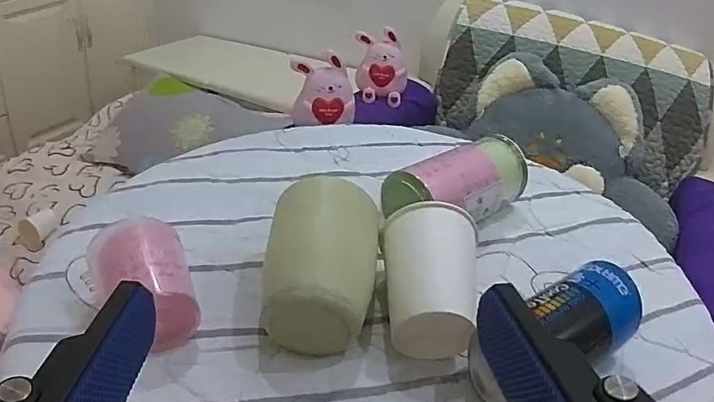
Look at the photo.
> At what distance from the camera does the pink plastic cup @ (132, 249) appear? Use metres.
That's 0.285 m.
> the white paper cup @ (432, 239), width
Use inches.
The white paper cup @ (432, 239): about 2.2 in.
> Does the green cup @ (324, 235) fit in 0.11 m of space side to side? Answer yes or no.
Yes.
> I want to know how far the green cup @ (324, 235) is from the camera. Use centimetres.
Roughly 30.1 cm.
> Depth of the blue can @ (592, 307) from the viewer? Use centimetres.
Estimated at 24.4 cm.
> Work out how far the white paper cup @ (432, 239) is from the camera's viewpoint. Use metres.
I'd say 0.304 m.
